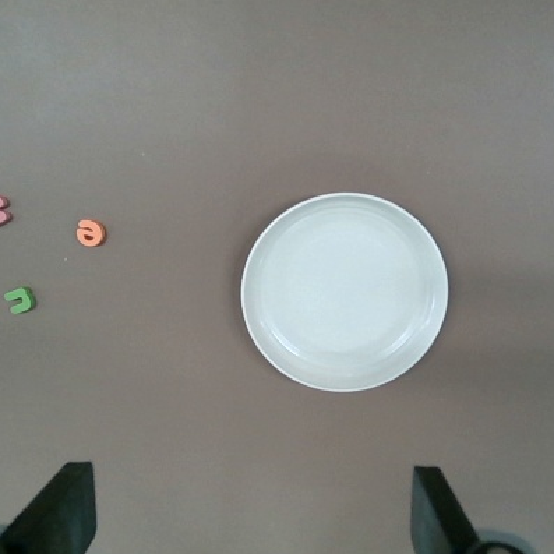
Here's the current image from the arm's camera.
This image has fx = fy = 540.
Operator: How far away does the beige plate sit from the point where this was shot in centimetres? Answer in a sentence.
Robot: I'd estimate 53.9 cm.
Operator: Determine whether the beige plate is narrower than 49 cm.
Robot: yes
